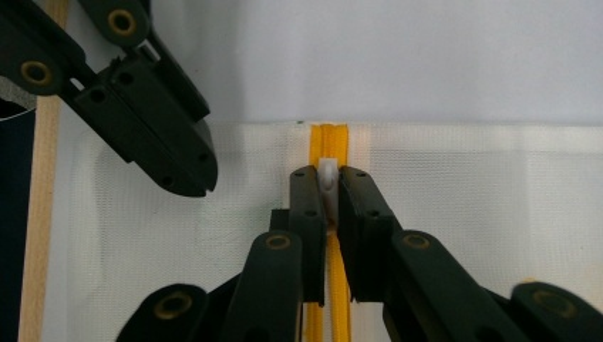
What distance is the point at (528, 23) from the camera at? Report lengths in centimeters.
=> About 11.6 centimeters.
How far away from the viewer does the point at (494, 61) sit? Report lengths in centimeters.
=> Maybe 11.5 centimeters.
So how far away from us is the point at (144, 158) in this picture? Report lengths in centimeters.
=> 8.0 centimeters, roughly.
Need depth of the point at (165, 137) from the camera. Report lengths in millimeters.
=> 79 millimeters, roughly.
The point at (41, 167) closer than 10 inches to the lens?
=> yes
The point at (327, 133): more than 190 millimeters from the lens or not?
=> no
